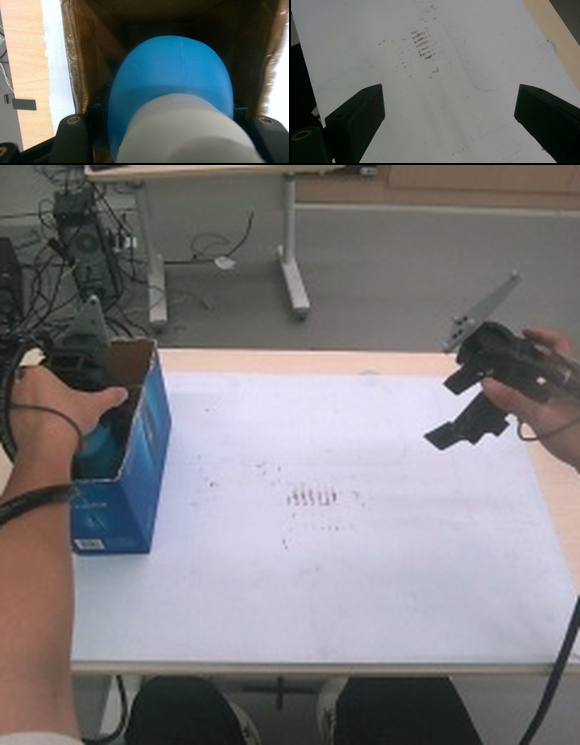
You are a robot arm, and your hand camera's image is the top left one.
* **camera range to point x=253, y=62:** 76 millimeters
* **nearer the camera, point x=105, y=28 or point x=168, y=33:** point x=105, y=28
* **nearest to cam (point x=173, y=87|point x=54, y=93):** point x=173, y=87
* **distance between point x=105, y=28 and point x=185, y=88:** 72 millimeters
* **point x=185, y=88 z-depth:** 76 millimeters
